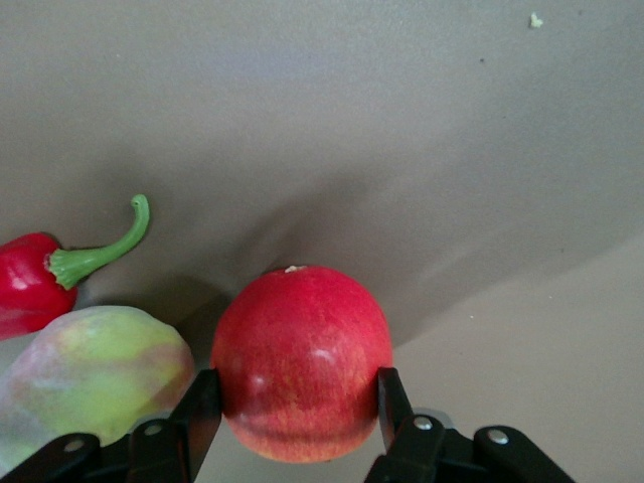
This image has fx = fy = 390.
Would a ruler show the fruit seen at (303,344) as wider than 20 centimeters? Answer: nope
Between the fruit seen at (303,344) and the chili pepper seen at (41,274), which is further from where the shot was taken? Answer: the chili pepper
